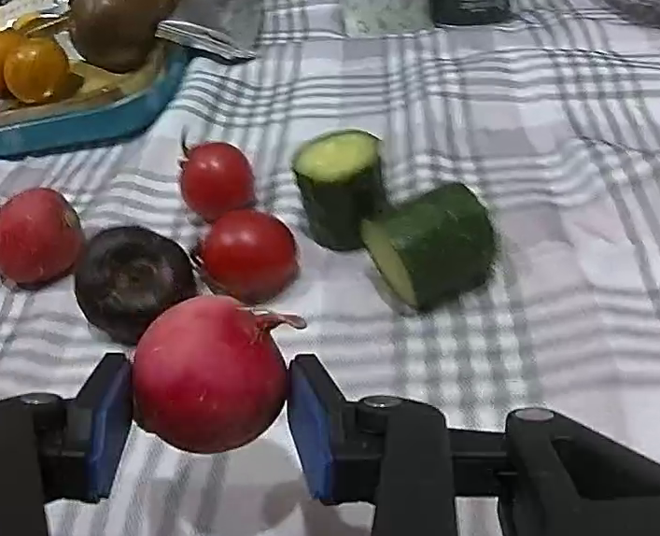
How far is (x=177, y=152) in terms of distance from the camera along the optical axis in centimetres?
34.9

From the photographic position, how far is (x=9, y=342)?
0.26m

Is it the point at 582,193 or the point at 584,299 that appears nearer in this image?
the point at 584,299

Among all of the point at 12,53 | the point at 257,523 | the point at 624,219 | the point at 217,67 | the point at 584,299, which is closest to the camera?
the point at 257,523

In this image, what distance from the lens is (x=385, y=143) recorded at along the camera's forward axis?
1.123 feet

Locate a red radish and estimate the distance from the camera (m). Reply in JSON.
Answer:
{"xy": [208, 377], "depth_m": 0.128}

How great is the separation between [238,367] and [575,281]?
16.3 cm

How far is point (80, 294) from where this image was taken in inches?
9.88

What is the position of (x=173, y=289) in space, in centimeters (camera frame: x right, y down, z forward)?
(-5.8, 0.8, 25.4)

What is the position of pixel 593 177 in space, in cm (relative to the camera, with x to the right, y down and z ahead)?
(11.7, -3.7, 29.2)

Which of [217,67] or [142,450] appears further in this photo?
[217,67]

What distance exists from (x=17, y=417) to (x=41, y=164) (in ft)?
1.06

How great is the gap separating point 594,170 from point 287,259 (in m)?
0.14

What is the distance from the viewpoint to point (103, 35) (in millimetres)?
396

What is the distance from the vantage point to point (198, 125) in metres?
0.37

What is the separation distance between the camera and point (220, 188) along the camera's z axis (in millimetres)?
298

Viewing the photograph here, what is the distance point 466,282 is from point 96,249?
0.14 m

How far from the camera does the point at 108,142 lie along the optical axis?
1.259ft
